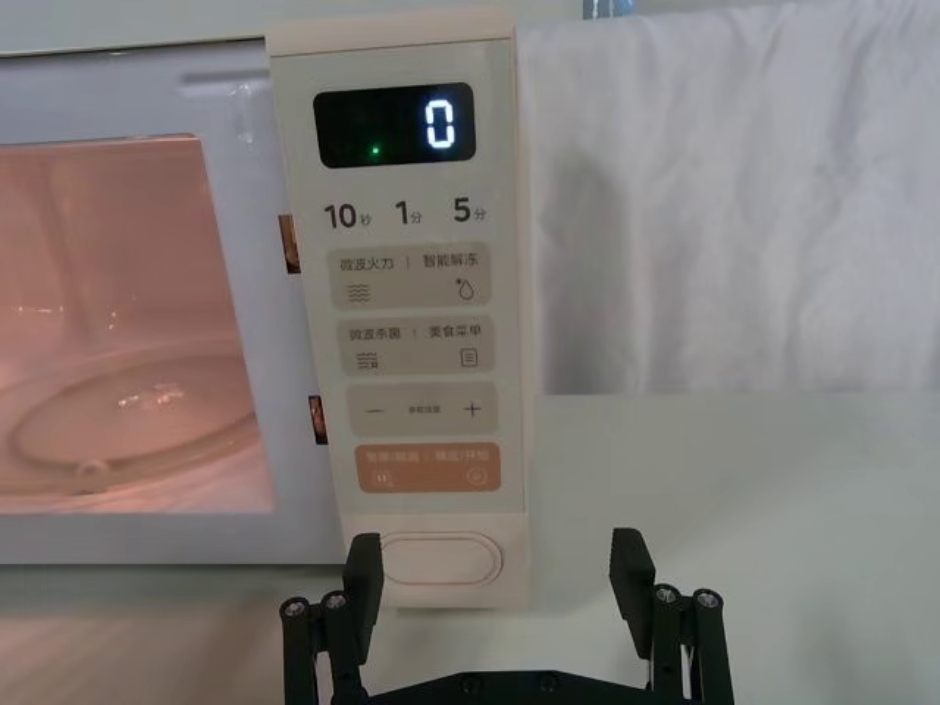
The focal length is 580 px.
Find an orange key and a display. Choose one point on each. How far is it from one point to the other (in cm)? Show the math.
Orange key: pixel (429, 470), depth ≈ 23.6 cm
Display: pixel (394, 124), depth ≈ 18.9 cm
Gap in the image plane ≈ 12.3 cm
Depth gap = 23.6 - 18.9 = 4.7 cm
Distance = sqrt(gap in the image plane^2 + depth gap^2) = sqrt(12.3^2 + 4.7^2) = 13.2 cm
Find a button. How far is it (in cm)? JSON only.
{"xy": [436, 558], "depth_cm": 25.3}
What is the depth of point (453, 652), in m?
0.26
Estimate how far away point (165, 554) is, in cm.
29.7
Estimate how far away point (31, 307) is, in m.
0.49
